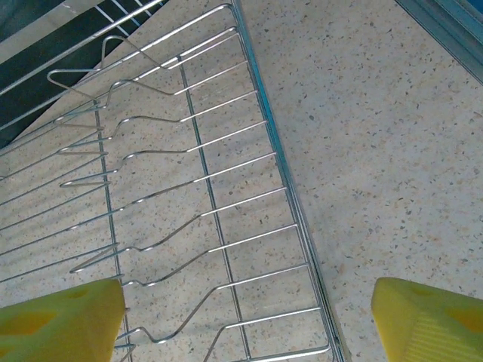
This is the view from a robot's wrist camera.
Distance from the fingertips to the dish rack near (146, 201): 23.7 cm.
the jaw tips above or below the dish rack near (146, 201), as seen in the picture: Below.
